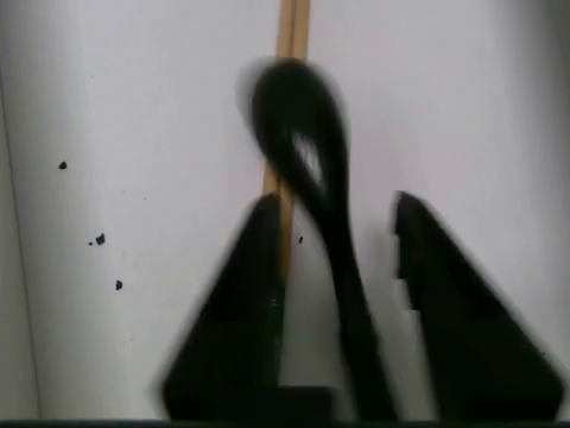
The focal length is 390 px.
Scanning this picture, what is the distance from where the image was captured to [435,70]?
0.165m

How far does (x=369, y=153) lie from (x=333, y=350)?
0.084 m

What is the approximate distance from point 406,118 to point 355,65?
0.106 feet

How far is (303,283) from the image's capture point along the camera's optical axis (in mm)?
160

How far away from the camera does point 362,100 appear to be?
16.7 centimetres

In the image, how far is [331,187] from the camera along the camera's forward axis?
14.2 cm

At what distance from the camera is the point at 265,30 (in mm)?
163

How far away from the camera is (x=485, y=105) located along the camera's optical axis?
161 millimetres

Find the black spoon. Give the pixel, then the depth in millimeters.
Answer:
(303, 131), 138 millimeters

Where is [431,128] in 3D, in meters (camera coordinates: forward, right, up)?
(0.165, 0.064, 0.037)

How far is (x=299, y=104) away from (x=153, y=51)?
71 mm

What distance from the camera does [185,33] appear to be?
0.540 ft

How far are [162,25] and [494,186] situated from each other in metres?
0.157

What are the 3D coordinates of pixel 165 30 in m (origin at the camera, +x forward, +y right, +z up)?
(0.165, -0.050, 0.077)

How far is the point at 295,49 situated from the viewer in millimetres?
162
